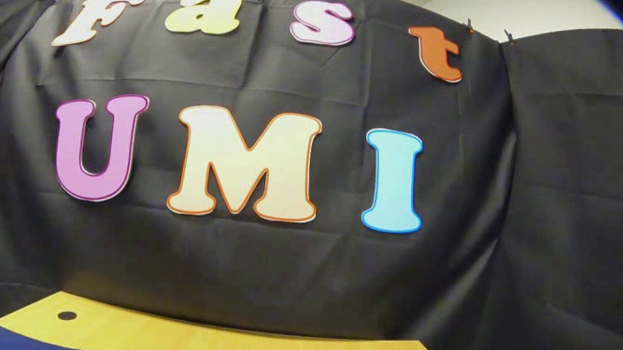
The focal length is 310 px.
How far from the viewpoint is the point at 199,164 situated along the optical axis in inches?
26.27

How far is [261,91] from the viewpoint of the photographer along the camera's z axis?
74.4 centimetres

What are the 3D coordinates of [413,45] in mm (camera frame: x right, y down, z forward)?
(355, -522, 889)

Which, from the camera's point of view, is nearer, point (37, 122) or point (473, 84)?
point (37, 122)

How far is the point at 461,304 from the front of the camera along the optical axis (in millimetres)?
745

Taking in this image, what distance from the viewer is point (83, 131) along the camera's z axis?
0.605m

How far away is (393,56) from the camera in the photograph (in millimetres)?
858

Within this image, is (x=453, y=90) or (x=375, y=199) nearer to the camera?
(x=375, y=199)

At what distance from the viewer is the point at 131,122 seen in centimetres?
61.1

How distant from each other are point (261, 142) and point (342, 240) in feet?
1.082

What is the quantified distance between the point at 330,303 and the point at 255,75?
69.6 centimetres

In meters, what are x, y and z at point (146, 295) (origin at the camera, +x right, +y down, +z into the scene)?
(-0.419, 0.332, 0.614)

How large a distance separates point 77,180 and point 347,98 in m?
0.744

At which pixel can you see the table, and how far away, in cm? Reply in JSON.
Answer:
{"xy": [249, 345], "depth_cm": 56.5}

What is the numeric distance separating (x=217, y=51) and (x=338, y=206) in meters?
0.576

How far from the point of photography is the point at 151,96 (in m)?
0.671

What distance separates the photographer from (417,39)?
0.901 metres

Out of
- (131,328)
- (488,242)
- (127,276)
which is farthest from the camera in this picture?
(488,242)
